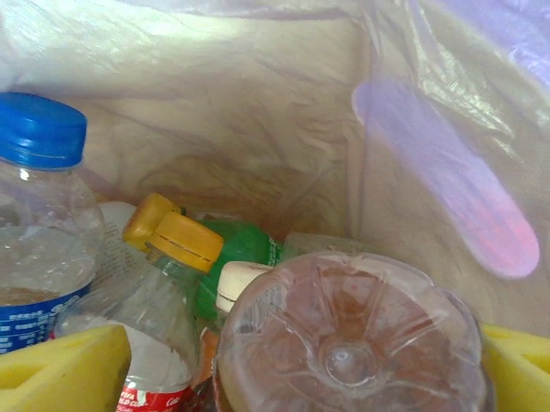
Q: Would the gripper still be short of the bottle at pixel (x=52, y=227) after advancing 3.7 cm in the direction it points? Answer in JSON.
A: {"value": true}
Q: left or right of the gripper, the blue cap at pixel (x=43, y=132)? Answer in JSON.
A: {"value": "left"}
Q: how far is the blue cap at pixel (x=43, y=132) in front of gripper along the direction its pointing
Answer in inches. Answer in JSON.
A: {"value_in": 1.8}
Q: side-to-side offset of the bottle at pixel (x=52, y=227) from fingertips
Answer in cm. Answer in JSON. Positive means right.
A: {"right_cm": -9.8}
